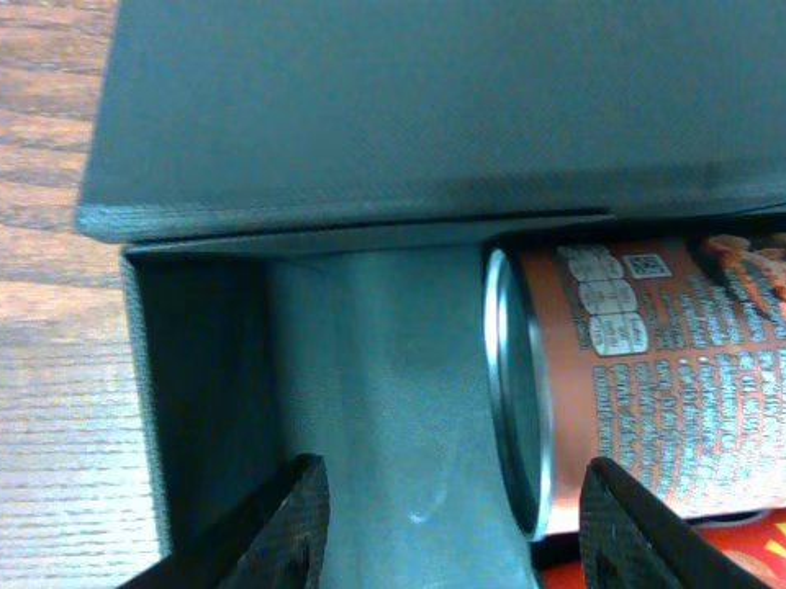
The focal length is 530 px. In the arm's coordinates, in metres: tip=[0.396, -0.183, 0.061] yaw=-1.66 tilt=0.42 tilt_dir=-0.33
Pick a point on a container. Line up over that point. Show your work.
Container: pixel (736, 360)
Going straight down, the gripper lands at: (423, 394)
Offset right in the image ≈ 0.053 m
Offset up in the image ≈ 0.022 m
Image right, in the arm's axes = (cos(yaw), sin(yaw)) = (cos(-1.66), sin(-1.66)) = (-0.089, -0.996)
Image up, in the arm's axes = (-sin(yaw), cos(yaw)) = (0.996, -0.089)
Move = offset right × image right + offset up × image up = 0.053 × (-0.089, -0.996) + 0.022 × (0.996, -0.089) = (0.017, -0.055) m
New position = tip + move = (0.396, -0.183) + (0.017, -0.055) = (0.413, -0.238) m
Length of the move = √(0.017² + (-0.055)²) = 0.058 m
Lined up already (within 0.02 m)? 0.058 ≥ 0.02, so no
